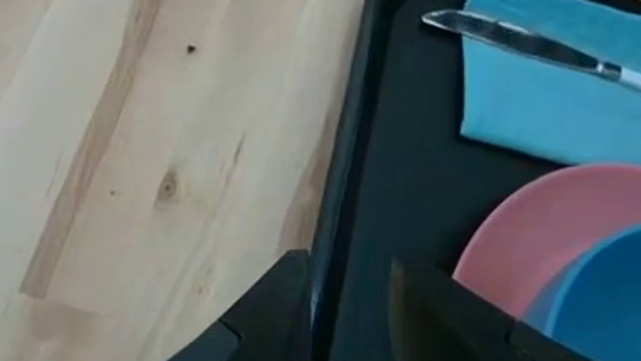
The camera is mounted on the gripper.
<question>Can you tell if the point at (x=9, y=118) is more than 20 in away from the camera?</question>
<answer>No.</answer>
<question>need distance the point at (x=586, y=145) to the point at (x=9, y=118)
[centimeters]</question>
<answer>Somewhere around 32.1 cm.</answer>
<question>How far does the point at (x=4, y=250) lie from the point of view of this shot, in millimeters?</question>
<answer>Roughly 247 mm.</answer>
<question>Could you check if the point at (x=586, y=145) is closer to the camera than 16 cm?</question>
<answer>No.</answer>
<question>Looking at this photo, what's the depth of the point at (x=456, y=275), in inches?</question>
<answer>The point at (x=456, y=275) sits about 10.7 in away.</answer>
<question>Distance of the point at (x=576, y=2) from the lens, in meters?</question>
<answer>Maybe 0.358 m.</answer>
